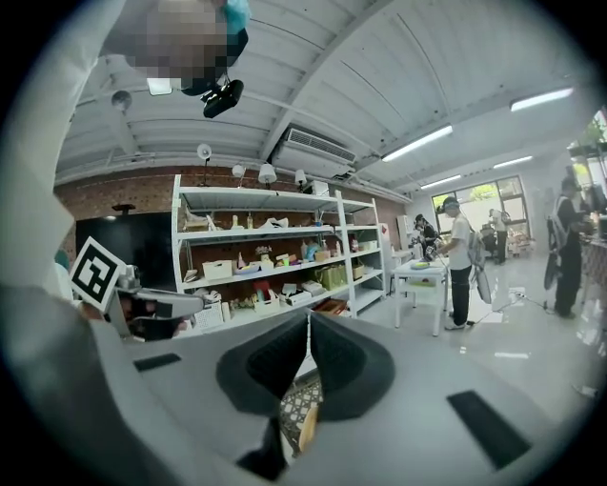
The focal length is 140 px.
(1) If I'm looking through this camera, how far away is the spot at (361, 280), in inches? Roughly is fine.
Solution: About 85 inches.
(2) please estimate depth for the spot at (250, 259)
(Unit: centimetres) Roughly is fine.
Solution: About 192 centimetres.
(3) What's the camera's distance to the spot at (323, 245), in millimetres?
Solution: About 1960 millimetres.
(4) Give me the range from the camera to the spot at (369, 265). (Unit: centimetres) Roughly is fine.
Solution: About 282 centimetres.
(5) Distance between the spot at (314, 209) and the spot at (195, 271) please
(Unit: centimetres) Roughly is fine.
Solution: About 200 centimetres.
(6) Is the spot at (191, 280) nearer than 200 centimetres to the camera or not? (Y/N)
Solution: Y.
